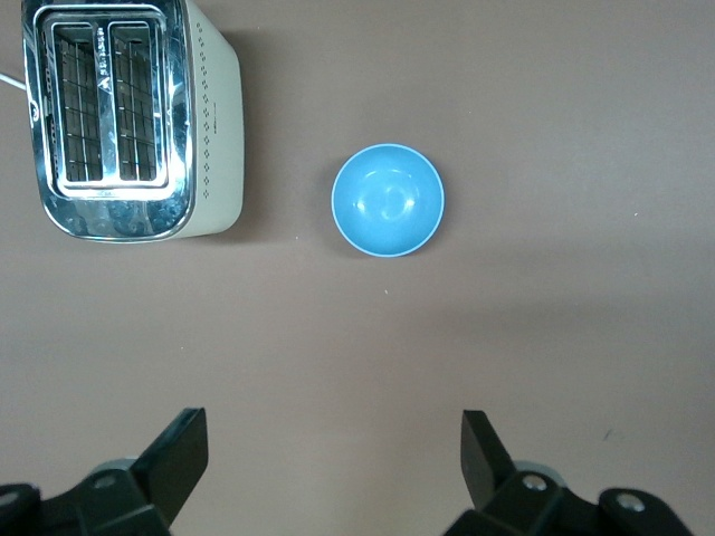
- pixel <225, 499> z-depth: 63.3 cm
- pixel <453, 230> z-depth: 57.9 cm
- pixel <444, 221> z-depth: 57.8 cm
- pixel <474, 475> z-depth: 13.3 cm
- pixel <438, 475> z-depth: 61.9 cm
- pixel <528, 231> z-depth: 57.4 cm
